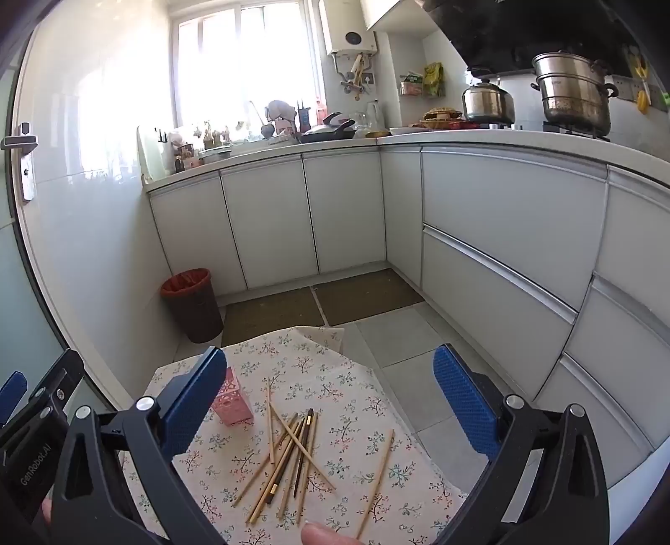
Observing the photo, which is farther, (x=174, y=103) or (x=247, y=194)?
(x=174, y=103)

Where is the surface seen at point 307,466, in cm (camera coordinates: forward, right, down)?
(36.1, -4.1, 33.0)

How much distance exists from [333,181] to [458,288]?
0.772m

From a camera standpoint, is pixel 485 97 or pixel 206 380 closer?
pixel 206 380

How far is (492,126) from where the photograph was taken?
606 mm

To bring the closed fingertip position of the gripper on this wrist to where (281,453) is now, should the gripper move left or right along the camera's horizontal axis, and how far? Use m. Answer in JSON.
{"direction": "left", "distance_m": 0.093}

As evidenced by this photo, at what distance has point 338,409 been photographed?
47.7 centimetres

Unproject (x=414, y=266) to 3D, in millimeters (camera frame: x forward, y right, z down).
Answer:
(1166, 392, -53)

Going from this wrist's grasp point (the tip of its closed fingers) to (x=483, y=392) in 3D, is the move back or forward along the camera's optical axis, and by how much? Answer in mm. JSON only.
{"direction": "back", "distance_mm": 55}

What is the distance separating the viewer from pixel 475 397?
7.5 centimetres

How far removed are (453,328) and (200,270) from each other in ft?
3.968

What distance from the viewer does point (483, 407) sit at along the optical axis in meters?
0.068

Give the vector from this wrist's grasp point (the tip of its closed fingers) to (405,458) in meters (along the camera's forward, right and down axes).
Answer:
(0.226, 0.130, 0.277)

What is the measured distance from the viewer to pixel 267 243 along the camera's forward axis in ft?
4.185

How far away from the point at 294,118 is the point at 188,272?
3.609 ft

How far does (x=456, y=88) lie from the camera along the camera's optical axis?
1079mm

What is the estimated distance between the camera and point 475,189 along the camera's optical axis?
65.2 cm

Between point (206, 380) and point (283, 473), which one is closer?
point (206, 380)

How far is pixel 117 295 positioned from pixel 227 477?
2.401 ft

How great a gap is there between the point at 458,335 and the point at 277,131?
5.273ft

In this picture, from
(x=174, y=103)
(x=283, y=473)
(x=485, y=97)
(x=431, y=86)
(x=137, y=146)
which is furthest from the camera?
(x=174, y=103)

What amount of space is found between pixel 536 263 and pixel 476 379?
615mm

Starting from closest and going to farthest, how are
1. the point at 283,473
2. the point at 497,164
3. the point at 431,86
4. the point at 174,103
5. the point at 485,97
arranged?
the point at 283,473, the point at 497,164, the point at 485,97, the point at 431,86, the point at 174,103

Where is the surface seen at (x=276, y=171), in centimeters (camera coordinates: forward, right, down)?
(113.2, -25.6, -49.9)

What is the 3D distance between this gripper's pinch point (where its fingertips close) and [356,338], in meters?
0.954

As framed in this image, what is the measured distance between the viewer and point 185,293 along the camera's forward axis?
0.973 metres

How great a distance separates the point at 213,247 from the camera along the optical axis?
1209 millimetres
